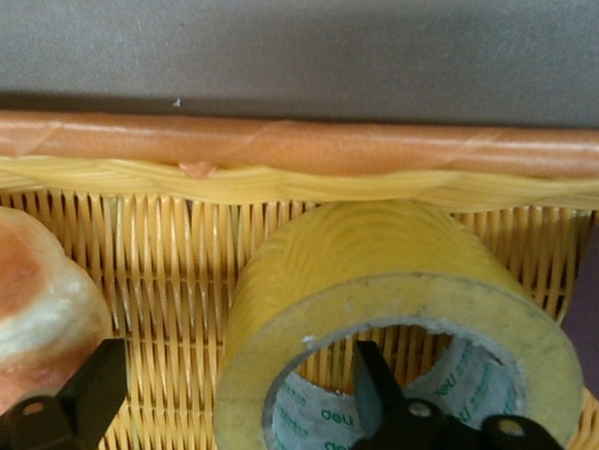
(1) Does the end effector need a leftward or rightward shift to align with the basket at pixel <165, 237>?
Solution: left
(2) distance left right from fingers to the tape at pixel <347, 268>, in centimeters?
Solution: 3.2 centimeters to the right
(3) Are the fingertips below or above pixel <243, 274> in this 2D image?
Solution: below
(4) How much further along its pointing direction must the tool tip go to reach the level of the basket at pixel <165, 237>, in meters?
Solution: 0.009 meters
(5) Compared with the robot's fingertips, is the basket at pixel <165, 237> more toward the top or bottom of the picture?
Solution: top
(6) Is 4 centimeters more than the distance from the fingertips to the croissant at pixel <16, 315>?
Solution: no
